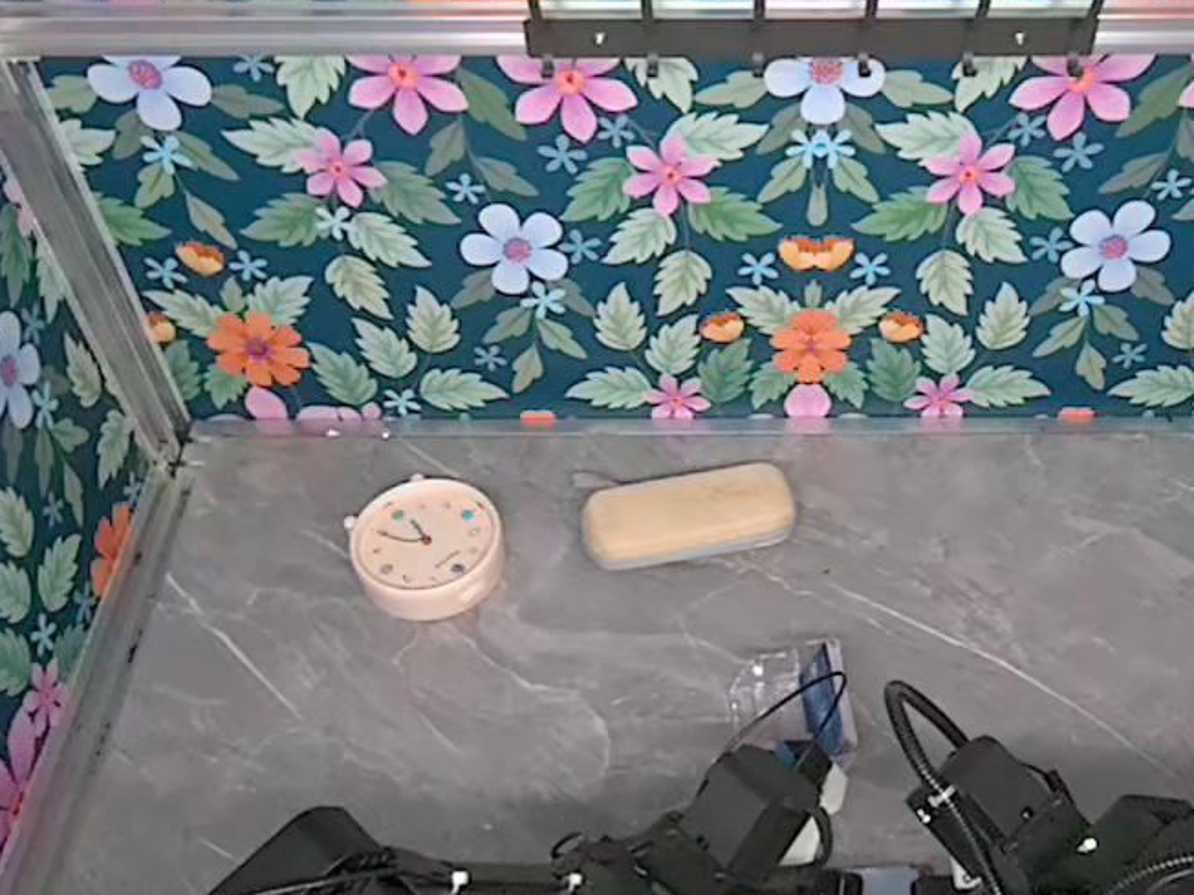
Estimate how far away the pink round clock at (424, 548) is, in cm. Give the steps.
Edge pixels: (424, 473), (424, 623)
True size ≈ 13.3 cm
Apparent size = 623 − 473 = 150 px
Focal length ≈ 1340 px
Distance = focal length × true size / apparent size = 1340 × 13.3 / 150 = 118.8 cm
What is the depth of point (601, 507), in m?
1.121
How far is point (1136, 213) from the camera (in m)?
1.095
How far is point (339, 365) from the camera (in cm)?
121.9
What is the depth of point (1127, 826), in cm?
67.7
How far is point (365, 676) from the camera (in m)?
1.074
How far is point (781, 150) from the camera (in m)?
1.056
